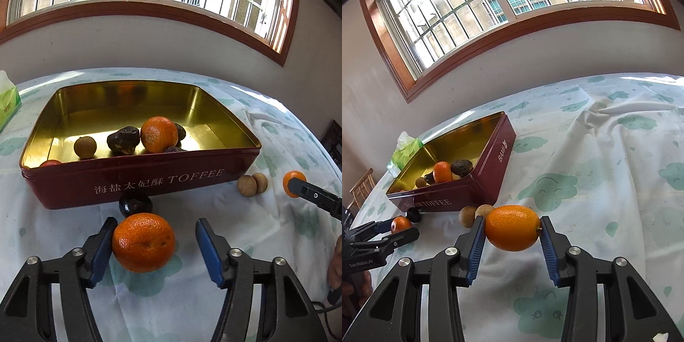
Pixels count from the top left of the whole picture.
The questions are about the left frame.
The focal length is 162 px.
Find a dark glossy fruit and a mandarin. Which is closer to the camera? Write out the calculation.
Dark glossy fruit: pixel (134, 204), depth: about 11.8 cm
Mandarin: pixel (144, 242), depth: about 8.9 cm
Comparison: 8.9 < 11.8
Closer: mandarin
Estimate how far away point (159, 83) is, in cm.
23.3
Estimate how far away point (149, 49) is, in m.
0.493
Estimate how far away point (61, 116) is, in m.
0.211
